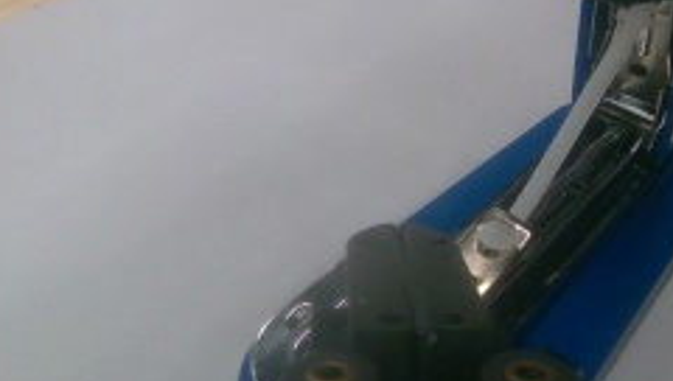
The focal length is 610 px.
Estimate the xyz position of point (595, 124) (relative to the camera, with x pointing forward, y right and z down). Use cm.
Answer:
(14.2, 6.0, -1.5)

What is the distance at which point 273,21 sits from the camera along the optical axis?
23.3 cm

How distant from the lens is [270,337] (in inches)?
3.97

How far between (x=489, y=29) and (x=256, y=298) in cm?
13.9

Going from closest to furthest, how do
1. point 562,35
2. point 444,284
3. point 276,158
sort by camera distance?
point 444,284, point 276,158, point 562,35

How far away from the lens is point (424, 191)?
17.1 centimetres

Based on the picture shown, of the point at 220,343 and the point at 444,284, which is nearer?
the point at 444,284

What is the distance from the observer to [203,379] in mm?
131

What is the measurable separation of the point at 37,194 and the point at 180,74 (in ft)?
0.21

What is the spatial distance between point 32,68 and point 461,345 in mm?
193

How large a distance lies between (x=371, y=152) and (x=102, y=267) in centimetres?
8.1

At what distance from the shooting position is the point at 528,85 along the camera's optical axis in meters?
0.20

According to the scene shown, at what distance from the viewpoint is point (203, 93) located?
202 millimetres

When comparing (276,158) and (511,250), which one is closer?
(511,250)

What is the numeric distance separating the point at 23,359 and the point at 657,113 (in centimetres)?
15.6

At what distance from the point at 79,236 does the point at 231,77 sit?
3.04 inches

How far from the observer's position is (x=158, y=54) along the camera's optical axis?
21.9cm

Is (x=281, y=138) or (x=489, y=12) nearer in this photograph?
(x=281, y=138)

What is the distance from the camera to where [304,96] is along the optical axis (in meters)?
0.20

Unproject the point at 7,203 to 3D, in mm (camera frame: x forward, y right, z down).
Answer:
(169, -92, 4)

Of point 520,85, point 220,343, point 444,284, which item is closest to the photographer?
point 444,284

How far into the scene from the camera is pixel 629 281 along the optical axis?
13.5 cm

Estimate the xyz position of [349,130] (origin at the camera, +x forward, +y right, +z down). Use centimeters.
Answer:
(18.9, 0.4, -1.8)
